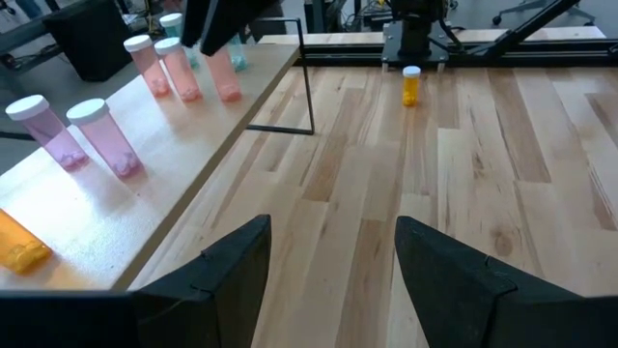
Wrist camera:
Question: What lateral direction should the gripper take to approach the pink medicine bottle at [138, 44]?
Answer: left

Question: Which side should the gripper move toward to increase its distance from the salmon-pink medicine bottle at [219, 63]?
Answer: right

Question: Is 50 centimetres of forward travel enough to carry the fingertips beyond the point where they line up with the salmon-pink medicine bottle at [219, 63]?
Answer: Yes.

